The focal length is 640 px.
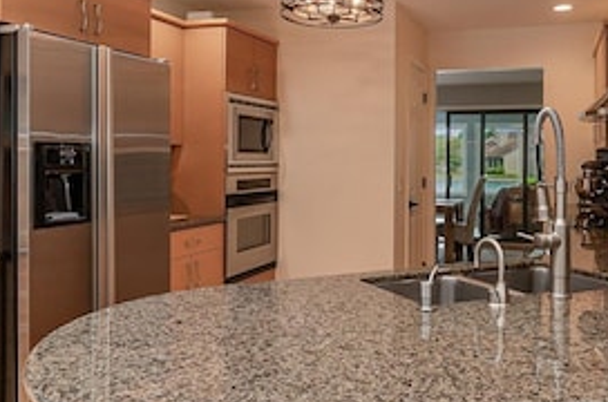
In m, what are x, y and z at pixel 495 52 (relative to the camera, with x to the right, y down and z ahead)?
(1.72, -1.33, 5.49)

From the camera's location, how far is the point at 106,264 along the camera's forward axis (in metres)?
2.99

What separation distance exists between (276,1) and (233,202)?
5.15ft

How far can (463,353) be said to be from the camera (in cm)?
119

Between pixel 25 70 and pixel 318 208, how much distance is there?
2674 millimetres

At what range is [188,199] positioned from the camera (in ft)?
14.3

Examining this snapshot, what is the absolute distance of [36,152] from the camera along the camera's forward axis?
105 inches

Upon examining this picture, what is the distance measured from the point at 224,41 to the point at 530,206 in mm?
3905

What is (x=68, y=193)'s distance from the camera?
2.86 metres

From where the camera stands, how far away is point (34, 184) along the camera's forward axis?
2665 mm

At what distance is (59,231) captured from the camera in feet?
9.17

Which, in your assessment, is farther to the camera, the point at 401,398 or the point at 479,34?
the point at 479,34

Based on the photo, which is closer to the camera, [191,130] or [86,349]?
[86,349]

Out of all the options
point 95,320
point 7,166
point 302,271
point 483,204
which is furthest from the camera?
point 483,204

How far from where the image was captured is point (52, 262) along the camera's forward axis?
9.08 feet

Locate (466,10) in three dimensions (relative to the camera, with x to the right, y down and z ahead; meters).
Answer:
(1.28, -1.50, 4.83)

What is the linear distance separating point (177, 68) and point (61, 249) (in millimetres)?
1875

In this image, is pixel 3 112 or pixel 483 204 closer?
pixel 3 112

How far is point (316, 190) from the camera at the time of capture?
4941mm

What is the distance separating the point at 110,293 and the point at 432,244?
3.51 meters

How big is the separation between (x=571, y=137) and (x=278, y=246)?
8.56ft

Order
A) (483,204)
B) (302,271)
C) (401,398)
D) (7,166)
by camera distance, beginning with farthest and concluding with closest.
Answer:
(483,204), (302,271), (7,166), (401,398)

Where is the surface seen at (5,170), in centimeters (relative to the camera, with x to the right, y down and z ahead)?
(-114, -13, 266)
